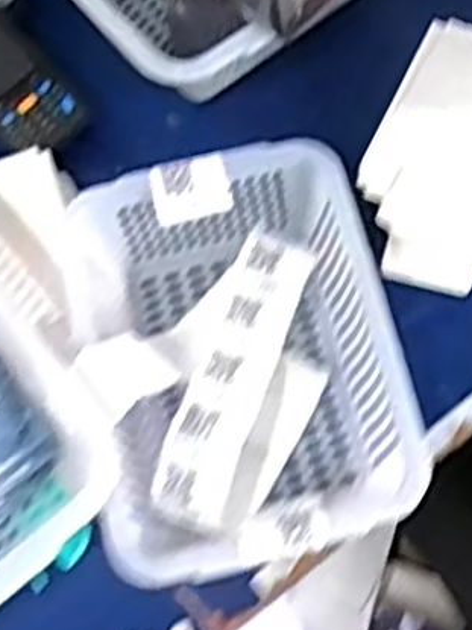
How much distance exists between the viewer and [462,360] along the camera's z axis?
762mm

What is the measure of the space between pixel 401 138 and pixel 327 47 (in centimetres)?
13.5

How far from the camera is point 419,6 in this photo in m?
0.83

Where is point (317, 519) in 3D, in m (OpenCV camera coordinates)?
(0.051, 0.123, 0.645)

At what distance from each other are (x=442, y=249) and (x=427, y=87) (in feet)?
0.41

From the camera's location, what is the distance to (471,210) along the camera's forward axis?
766 mm

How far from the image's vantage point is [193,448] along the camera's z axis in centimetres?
69.4

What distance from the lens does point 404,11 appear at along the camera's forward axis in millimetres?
827

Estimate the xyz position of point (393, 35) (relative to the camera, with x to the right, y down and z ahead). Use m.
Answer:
(0.127, -0.225, 0.816)

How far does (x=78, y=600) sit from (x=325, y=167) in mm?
334

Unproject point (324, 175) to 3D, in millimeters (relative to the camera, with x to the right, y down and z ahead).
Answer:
(62, -99, 727)

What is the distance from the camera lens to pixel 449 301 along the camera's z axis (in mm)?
777

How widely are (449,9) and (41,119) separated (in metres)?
0.35

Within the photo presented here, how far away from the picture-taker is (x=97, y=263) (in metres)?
0.74

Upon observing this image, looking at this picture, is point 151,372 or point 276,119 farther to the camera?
point 276,119

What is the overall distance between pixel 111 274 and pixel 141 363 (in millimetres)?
88

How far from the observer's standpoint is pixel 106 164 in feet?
2.71

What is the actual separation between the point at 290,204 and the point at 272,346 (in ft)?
0.38

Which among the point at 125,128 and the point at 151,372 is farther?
the point at 125,128

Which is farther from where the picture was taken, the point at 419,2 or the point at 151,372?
the point at 419,2

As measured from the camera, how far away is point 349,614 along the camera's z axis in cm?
82.5
